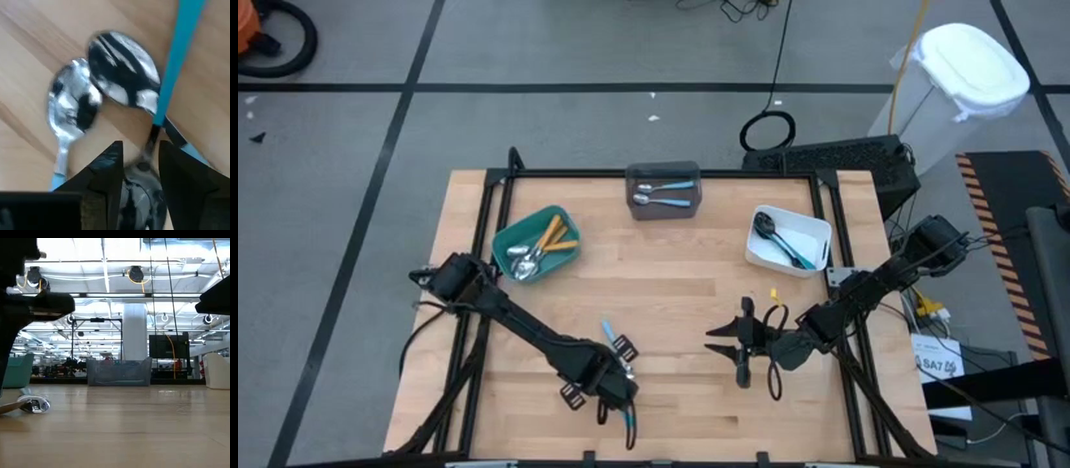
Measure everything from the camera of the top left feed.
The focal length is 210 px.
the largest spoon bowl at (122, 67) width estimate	39 mm
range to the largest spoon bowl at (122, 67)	100 mm
